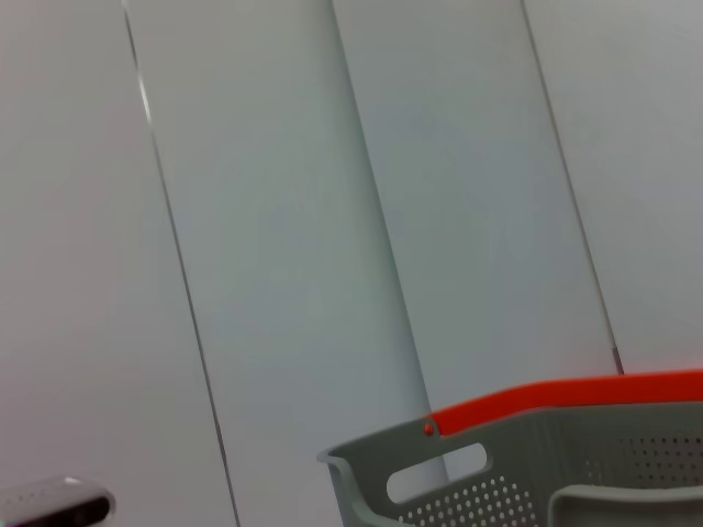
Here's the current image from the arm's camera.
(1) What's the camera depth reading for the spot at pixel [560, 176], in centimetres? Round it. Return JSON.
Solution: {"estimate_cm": 61}
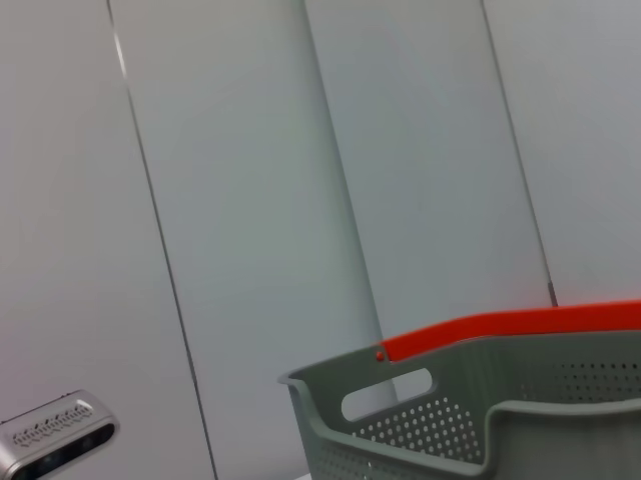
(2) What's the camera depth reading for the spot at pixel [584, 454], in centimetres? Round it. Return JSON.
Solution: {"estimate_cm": 26}
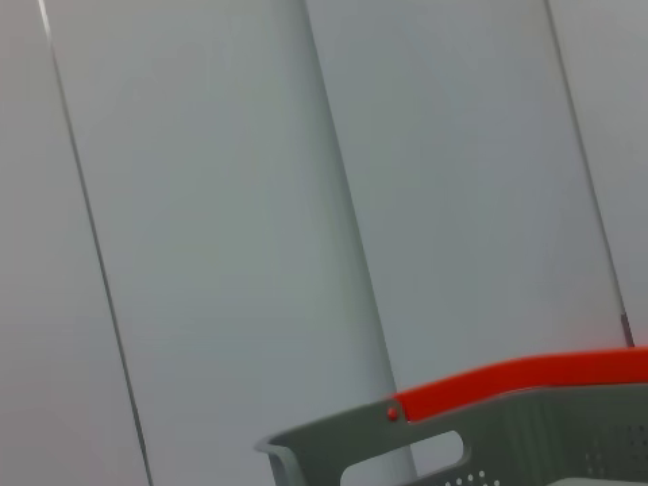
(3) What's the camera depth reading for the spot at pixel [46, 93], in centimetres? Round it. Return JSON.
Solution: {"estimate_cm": 85}
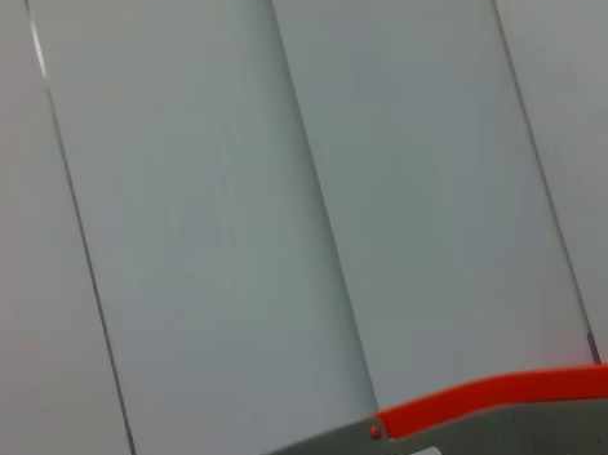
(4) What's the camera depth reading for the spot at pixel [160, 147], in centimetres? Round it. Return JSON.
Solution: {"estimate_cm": 92}
